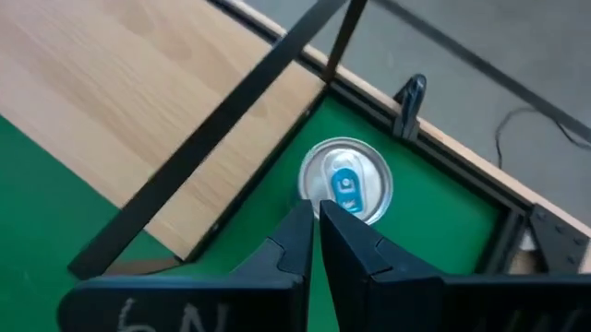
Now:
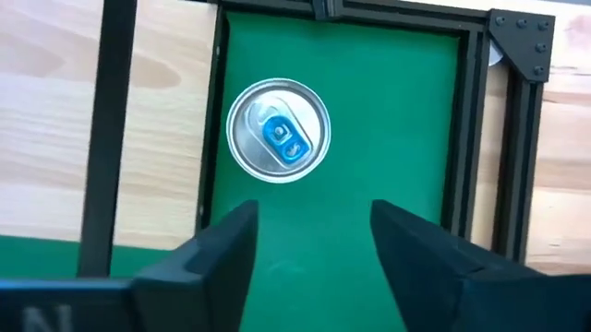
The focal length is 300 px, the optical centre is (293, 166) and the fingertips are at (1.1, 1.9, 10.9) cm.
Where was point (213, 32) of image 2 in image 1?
[311, 99]
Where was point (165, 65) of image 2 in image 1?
[263, 99]
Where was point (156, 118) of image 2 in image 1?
[239, 137]
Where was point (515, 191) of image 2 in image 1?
out of view
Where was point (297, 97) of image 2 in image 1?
[371, 165]
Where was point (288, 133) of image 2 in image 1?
[352, 188]
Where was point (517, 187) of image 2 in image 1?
out of view
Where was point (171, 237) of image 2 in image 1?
[177, 235]
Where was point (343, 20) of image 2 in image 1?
[410, 147]
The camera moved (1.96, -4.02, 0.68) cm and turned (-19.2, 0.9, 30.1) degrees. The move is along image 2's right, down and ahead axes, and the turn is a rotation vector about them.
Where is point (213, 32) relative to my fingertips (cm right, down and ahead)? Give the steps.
In image 1: (311, 99)
Lens distortion: small
Without the rotation = (311, 99) rotated by (19.2, -0.9, -30.1) degrees = (239, -14)
Disparity in y = -14 - 32 = -46 px
Pixels from centre = -14 - 166 = -180 px
Depth = (focal length · move down - pixels from centre · move ahead) / disparity = (300 · (-4.02) - (-180) · 0.68) / (-46) = (-1206 - (-122.4)) / (-46) = -1083.6 / (-46) = 23.6 cm
Right of the camera = (x - centre x) · depth / focal length = (213 - 293) · 23.6 / 300 = -6.3 cm
Down from the camera = (y - centre y) · depth / focal length = (32 - 166) · 23.6 / 300 = -10.5 cm
From the fingertips = (right, down, depth) - fingertips = (-6.3, -10.5, 23.6) - (1.1, 1.9, 10.9) = (-7.4, -12.4, 12.7) cm
Between the fingers? no
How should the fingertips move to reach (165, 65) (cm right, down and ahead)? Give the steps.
In image 1: (263, 99)
Lens distortion: small
Without the rotation = (263, 99) rotated by (19.2, -0.9, -30.1) degrees = (192, 16)
Disparity in y = 16 - 65 = -49 px
Pixels from centre = 16 - 166 = -150 px
Depth = (focal length · move down - pixels from centre · move ahead) / disparity = (300 · (-4.02) - (-150) · 0.68) / (-49) = (-1206 - (-102)) / (-49) = -1104 / (-49) = 22.5 cm
Right of the camera = (x - centre x) · depth / focal length = (165 - 293) · 22.5 / 300 = -9.6 cm
Down from the camera = (y - centre y) · depth / focal length = (65 - 166) · 22.5 / 300 = -7.6 cm
From the fingertips = (right, down, depth) - fingertips = (-9.6, -7.6, 22.5) - (1.1, 1.9, 10.9) = (-10.7, -9.5, 11.6) cm
Between the fingers? no
